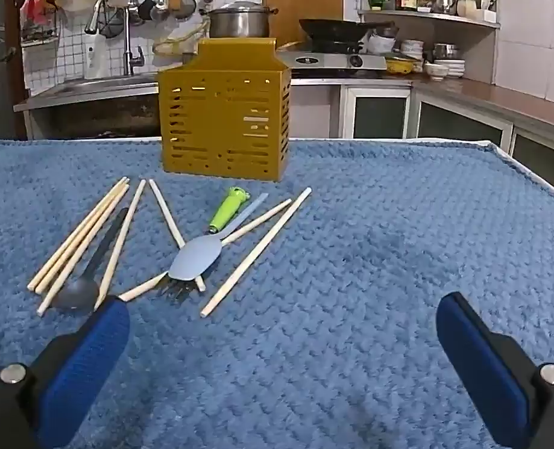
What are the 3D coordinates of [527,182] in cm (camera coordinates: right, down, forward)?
(36.4, -5.3, 44.8)

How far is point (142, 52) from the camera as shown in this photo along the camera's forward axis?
145.7 centimetres

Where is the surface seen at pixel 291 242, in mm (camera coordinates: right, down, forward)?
(12, 16, 316)

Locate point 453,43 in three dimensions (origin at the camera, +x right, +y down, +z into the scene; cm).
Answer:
(95.5, -95.5, 166.4)

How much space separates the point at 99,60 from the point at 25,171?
1.25 m

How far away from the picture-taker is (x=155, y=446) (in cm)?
15.4

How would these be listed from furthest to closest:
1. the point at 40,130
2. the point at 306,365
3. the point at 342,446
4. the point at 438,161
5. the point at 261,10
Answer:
the point at 261,10 → the point at 40,130 → the point at 438,161 → the point at 306,365 → the point at 342,446

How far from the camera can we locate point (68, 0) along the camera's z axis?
1170 mm

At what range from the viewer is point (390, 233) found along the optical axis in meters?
0.33

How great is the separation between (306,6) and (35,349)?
1.82 m

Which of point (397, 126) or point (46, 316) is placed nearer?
point (46, 316)

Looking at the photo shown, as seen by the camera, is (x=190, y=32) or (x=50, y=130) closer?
(x=50, y=130)

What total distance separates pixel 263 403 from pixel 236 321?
2.57 inches

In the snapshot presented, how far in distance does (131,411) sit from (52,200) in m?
0.30

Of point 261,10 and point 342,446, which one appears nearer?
point 342,446

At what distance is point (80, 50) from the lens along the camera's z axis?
1.41 meters

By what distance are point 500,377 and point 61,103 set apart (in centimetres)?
131.1

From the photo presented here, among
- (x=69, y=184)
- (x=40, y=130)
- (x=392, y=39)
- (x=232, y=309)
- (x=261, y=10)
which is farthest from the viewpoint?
(x=392, y=39)

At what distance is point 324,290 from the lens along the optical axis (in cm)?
26.4

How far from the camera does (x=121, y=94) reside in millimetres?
1075

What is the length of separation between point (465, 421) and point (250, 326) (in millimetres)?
144

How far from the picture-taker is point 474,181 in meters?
0.44

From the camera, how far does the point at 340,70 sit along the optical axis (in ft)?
4.34
